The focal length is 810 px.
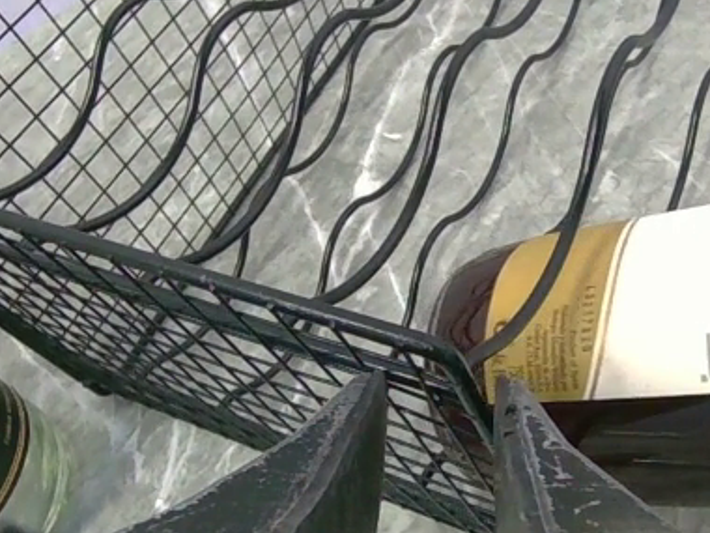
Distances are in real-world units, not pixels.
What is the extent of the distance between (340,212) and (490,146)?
0.232 feet

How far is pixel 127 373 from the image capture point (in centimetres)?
30.0

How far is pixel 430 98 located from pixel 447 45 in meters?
0.036

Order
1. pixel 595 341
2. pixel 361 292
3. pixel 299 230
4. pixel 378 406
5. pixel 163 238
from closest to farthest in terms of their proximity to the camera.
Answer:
pixel 378 406, pixel 595 341, pixel 361 292, pixel 299 230, pixel 163 238

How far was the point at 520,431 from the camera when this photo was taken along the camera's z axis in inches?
4.30

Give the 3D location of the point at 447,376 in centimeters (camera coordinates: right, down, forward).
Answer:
(1.8, 2.1, 15.0)

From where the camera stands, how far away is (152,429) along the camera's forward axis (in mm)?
322

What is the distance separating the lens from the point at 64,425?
338mm

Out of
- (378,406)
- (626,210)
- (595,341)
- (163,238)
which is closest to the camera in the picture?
(378,406)

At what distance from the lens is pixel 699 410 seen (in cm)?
14.9

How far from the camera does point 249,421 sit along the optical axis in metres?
0.282

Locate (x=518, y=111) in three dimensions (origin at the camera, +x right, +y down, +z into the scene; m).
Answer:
(0.074, -0.069, 0.355)

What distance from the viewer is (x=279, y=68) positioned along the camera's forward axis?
1.400 ft

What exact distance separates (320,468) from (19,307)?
0.217m

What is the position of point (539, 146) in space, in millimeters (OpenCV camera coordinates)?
(79, -51, 339)

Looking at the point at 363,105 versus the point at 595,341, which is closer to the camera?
the point at 595,341

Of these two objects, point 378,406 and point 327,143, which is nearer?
point 378,406

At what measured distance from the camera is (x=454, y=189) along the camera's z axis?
341mm

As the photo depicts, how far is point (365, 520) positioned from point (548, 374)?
67 millimetres

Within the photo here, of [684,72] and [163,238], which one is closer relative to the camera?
[684,72]

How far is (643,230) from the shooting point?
171mm

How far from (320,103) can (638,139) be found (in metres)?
0.155

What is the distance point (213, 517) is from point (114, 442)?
0.257 metres
